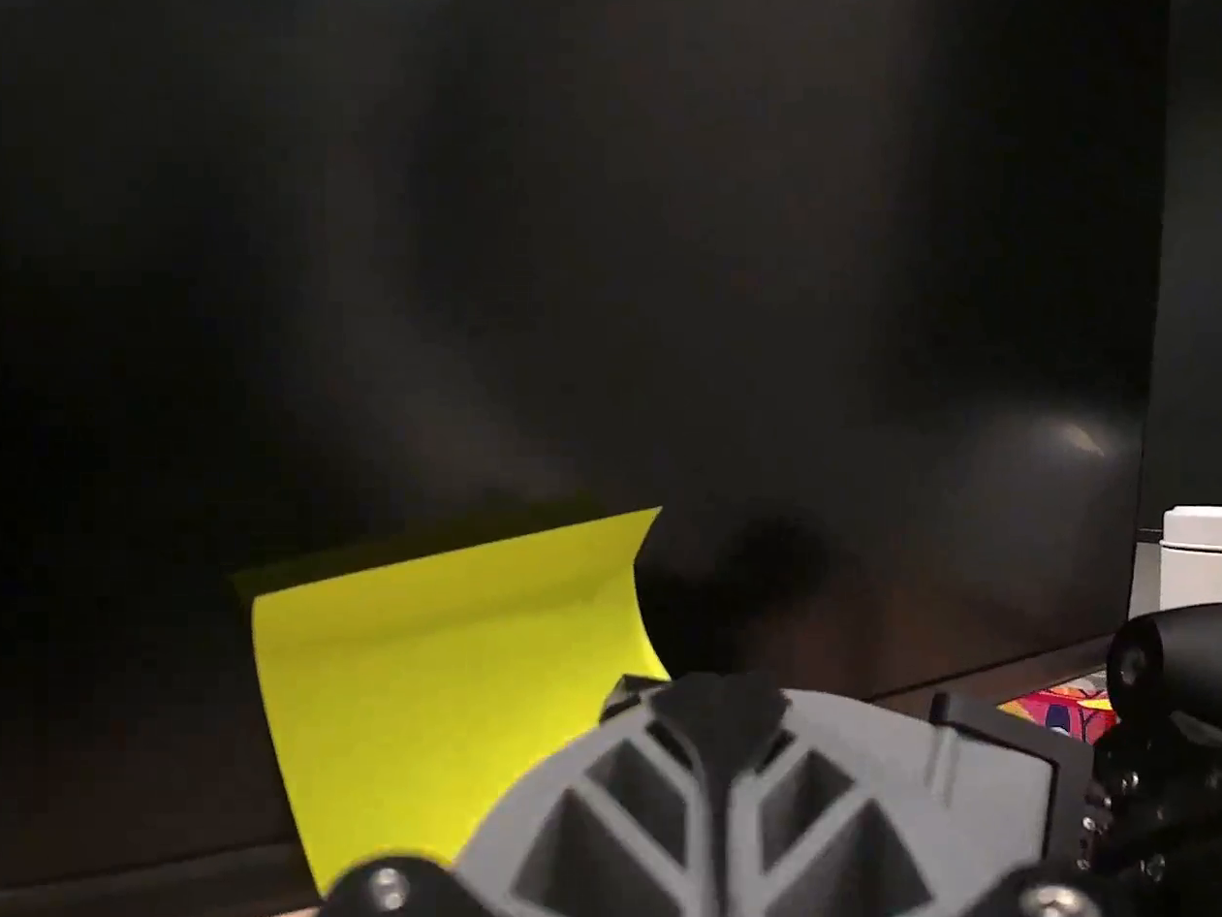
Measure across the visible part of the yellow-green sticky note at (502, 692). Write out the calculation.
Physical size ≈ 7.8 cm
Endpoints: (275, 745), (657, 657)
Size in the image = √((657 - 275)² + (745 - 657)²) = 392 px
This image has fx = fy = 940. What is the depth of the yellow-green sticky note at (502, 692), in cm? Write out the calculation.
Distance = focal length × physical size / size in the image = 940 × 7.8 / 392 = 18.7 cm
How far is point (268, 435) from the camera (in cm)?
15.0
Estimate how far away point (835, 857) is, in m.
0.084
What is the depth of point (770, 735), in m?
0.100
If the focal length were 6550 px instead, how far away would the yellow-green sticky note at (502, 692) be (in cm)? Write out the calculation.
Distance = focal length × physical size / size in the image = 6550 × 7.8 / 392 = 130.3 cm
